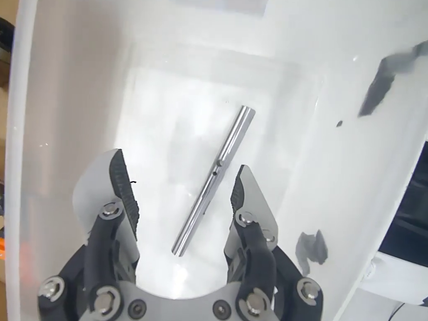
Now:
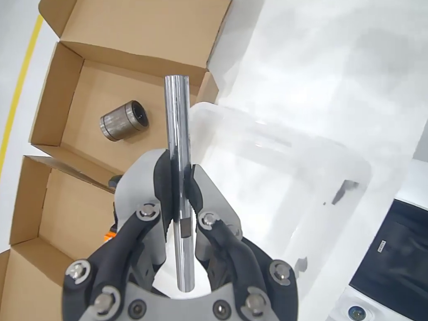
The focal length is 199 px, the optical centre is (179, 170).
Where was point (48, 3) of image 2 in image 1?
out of view
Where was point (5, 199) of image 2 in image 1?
out of view
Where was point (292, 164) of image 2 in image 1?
[270, 74]
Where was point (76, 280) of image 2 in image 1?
on the gripper
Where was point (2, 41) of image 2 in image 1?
out of view
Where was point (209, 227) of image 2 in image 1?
on the gripper
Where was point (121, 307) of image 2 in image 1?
on the gripper
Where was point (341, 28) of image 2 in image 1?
out of view
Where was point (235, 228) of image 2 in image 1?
on the gripper
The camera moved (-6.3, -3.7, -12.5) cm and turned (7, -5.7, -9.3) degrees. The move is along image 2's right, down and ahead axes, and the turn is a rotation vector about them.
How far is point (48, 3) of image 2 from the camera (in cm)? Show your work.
Match in image 1: out of view, so can't triangulate
Depth ≈ 32.4 cm
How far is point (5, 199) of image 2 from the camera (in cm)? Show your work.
Match in image 1: out of view, so can't triangulate
Depth ≈ 173.8 cm
